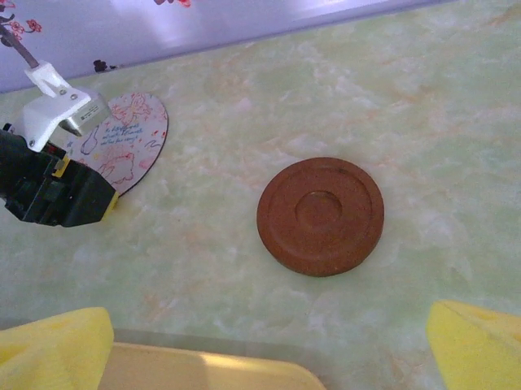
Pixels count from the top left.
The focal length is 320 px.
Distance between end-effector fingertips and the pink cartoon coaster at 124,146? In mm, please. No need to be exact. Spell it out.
Three hundred seventy-two millimetres.
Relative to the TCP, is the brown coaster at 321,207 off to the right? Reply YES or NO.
YES.
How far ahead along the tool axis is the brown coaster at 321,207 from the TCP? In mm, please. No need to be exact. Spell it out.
One hundred seventy-eight millimetres.
